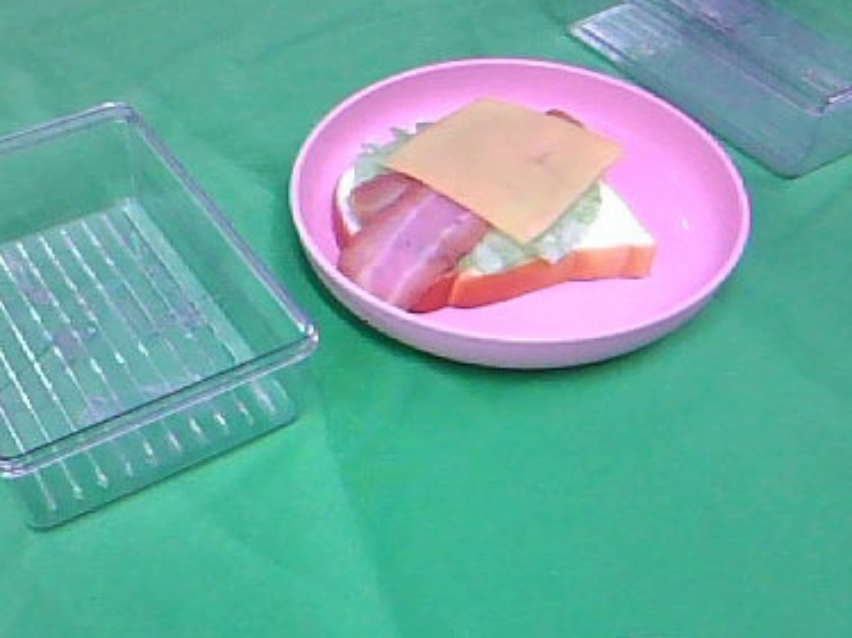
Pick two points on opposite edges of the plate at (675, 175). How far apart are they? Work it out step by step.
Actual span ≈ 20.8 cm
Edges: (291, 213), (748, 213)
Apparent span = 748 - 291 = 457 px
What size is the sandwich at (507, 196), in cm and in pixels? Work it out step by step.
Actual span ≈ 13.0 cm
Edges: (335, 228), (605, 179)
Apparent span = √((605 - 335)² + (228 - 179)²) = 274 px
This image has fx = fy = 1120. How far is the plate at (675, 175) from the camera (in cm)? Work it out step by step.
Distance from the camera = focal length · actual span / apparent span = 1120 · 20.8 / 457 = 51.0 cm
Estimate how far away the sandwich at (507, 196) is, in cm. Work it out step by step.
Distance from the camera = focal length · actual span / apparent span = 1120 · 13.0 / 274 = 53.1 cm
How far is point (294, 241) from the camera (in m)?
0.544
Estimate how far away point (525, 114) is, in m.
0.551
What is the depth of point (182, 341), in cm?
50.1
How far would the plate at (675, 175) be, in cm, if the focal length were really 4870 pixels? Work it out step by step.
Distance from the camera = focal length · actual span / apparent span = 4870 · 20.8 / 457 = 221.7 cm
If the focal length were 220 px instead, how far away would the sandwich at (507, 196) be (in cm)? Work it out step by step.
Distance from the camera = focal length · actual span / apparent span = 220 · 13.0 / 274 = 10.4 cm
